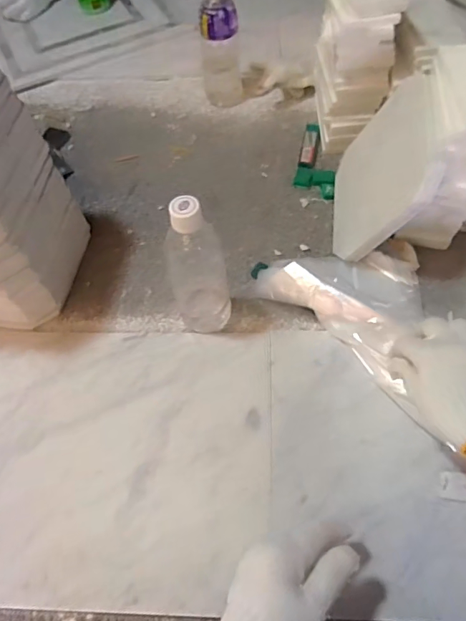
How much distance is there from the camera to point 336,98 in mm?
697

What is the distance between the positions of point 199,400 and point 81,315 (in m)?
0.210

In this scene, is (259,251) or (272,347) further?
(259,251)

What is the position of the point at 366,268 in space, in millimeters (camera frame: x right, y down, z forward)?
(186, -58, 641)

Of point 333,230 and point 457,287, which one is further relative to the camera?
point 333,230

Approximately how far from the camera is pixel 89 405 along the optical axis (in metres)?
0.554

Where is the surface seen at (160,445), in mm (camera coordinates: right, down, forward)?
(-82, 153, 527)

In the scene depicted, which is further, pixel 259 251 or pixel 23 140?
pixel 259 251

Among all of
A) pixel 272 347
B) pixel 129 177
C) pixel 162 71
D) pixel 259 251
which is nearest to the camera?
pixel 272 347

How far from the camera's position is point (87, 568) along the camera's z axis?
0.467 m

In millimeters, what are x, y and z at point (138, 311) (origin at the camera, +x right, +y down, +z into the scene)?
(-130, 1, 636)

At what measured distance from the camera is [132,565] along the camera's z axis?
0.465 m

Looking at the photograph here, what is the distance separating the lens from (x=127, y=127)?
84.0cm

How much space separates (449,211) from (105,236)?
491mm

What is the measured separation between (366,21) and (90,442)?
2.051 ft

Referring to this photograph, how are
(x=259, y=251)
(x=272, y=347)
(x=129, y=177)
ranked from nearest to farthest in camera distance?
1. (x=272, y=347)
2. (x=259, y=251)
3. (x=129, y=177)

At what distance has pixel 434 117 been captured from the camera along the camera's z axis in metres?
0.534

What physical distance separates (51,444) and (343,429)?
335 mm

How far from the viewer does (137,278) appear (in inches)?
26.23

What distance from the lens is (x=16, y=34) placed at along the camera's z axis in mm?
988

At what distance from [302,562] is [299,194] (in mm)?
531

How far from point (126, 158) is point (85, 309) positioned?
1.022 feet

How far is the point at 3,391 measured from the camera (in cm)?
56.8
